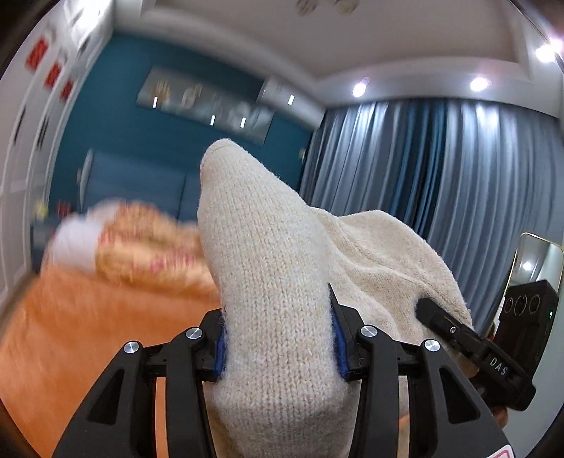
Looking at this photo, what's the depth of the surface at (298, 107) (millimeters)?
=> About 2160 mm.
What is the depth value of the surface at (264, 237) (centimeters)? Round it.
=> About 10 cm.
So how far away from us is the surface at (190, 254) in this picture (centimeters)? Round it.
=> About 103 cm.
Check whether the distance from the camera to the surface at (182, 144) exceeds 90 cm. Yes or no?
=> Yes.
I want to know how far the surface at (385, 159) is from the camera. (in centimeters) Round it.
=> About 164 cm.
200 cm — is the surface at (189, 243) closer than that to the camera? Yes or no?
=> Yes.
